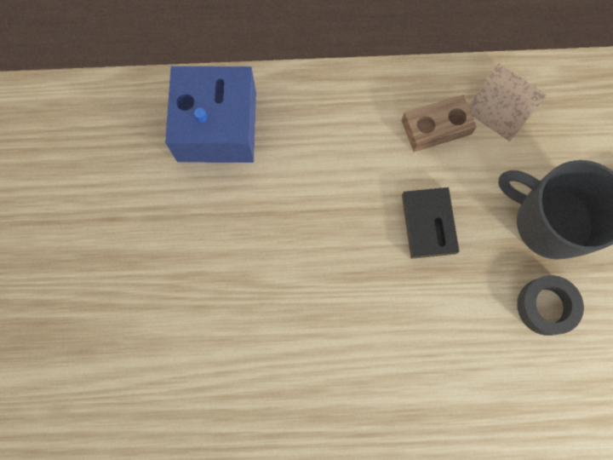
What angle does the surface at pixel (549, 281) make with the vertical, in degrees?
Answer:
90
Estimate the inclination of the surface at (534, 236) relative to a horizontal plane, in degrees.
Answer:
86
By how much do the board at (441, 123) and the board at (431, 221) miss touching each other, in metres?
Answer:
0.04
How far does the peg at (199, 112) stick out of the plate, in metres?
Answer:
0.01
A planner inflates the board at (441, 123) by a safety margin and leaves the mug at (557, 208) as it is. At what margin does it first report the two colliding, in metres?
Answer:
0.06
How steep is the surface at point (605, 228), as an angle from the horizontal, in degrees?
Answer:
86
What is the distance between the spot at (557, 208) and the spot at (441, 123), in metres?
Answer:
0.14
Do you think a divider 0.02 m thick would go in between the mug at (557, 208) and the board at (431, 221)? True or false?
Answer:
True
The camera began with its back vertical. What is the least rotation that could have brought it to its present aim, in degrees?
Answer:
76
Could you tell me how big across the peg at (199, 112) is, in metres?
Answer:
0.01
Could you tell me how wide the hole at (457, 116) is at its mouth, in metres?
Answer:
0.02
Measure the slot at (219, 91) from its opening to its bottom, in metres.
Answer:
0.01
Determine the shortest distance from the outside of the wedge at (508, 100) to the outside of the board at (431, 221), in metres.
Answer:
0.08
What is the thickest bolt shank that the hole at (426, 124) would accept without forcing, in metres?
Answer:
0.02
